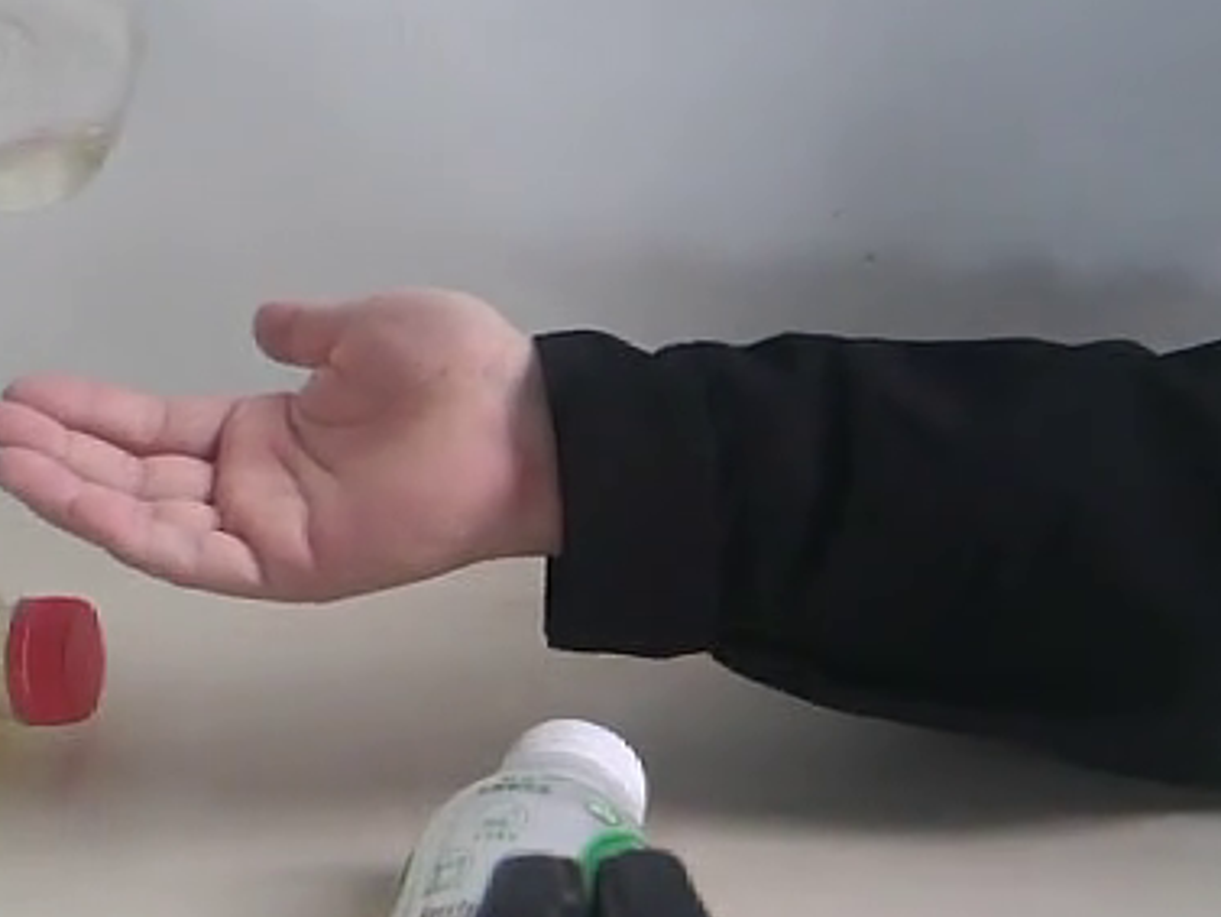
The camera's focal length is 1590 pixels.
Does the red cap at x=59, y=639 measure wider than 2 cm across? Yes.
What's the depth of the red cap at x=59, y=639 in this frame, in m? 0.496 m.
